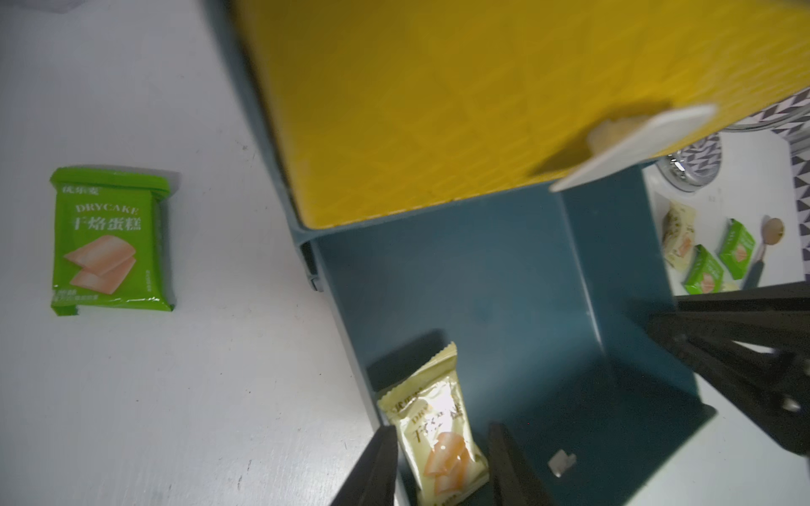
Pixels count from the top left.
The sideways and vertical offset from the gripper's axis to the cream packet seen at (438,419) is 0.4 inches right and 2.2 inches down.
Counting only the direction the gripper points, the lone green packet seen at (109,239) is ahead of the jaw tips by 3.8 inches.
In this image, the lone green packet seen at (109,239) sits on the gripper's left.
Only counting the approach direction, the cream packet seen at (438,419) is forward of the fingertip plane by 1.7 inches.
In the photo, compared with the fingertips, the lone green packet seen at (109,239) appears higher.
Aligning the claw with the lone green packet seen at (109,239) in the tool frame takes 7.4 inches left and 0.9 inches up.
